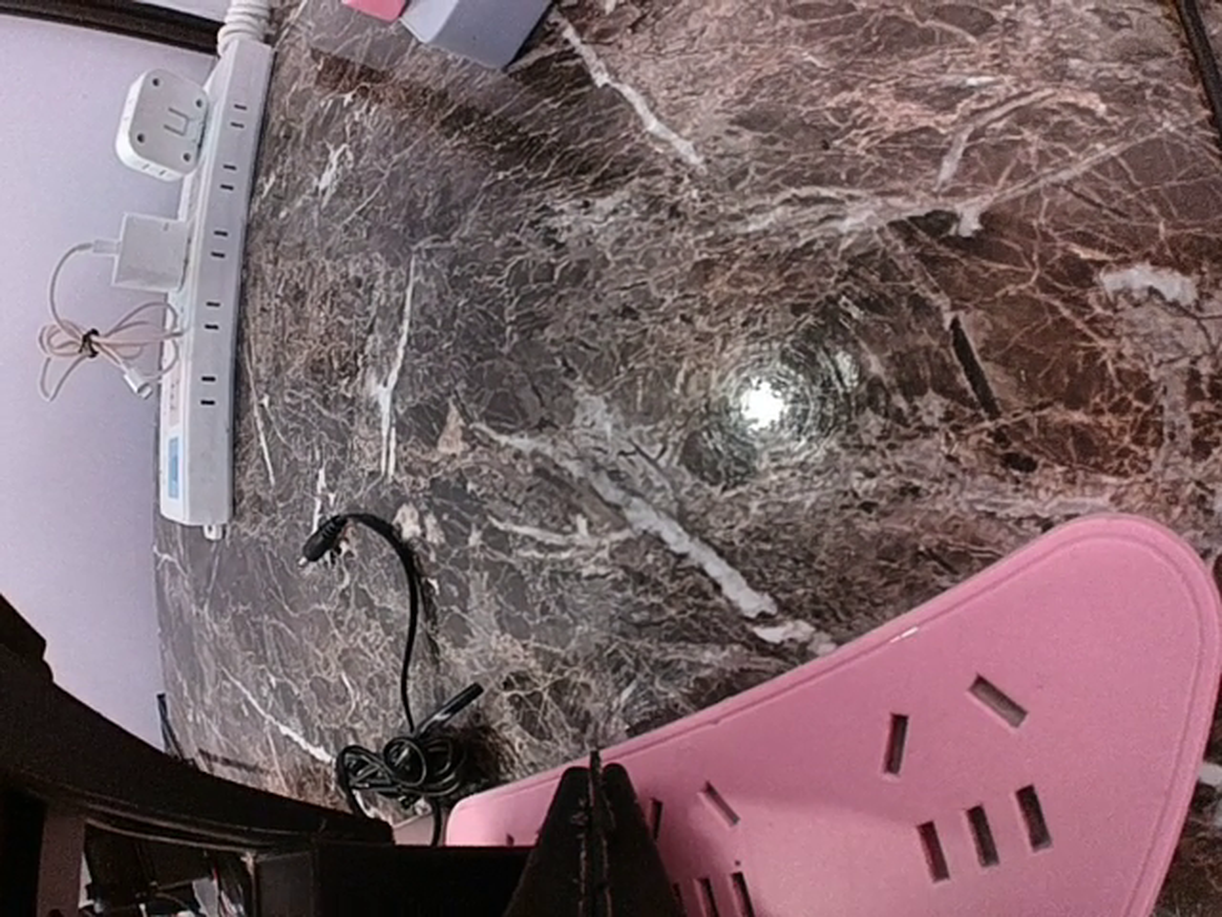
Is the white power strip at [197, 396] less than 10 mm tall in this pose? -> Nope
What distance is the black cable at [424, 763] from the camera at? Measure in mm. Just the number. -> 174
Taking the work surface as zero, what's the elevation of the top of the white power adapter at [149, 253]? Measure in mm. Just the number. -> 71
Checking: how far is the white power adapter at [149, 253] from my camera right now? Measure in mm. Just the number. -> 301
